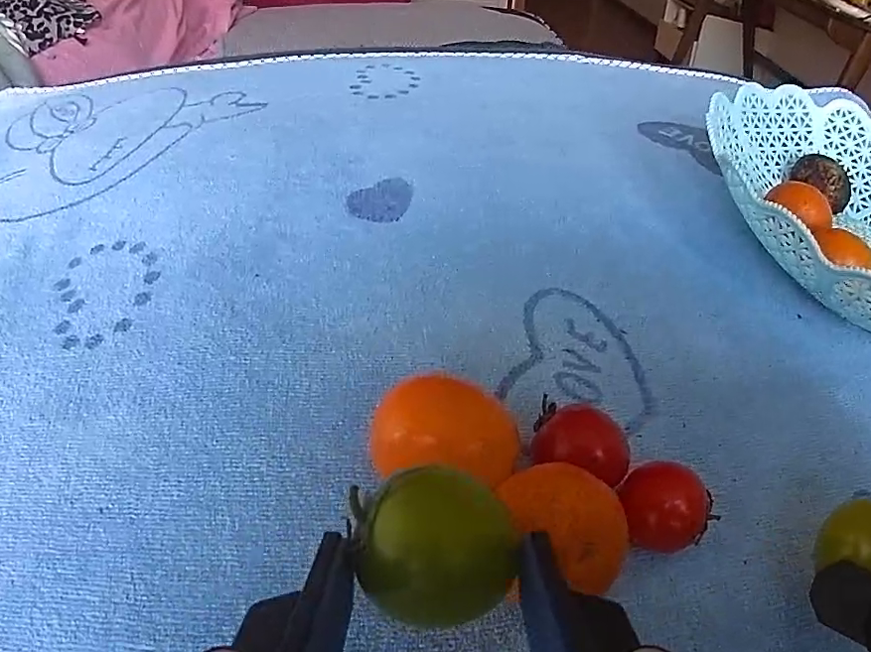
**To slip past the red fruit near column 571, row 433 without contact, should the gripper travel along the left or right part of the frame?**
Left.

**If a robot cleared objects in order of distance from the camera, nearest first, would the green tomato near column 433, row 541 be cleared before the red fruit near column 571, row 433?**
Yes.

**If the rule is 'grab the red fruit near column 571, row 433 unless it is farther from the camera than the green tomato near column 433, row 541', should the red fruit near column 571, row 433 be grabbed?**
No.

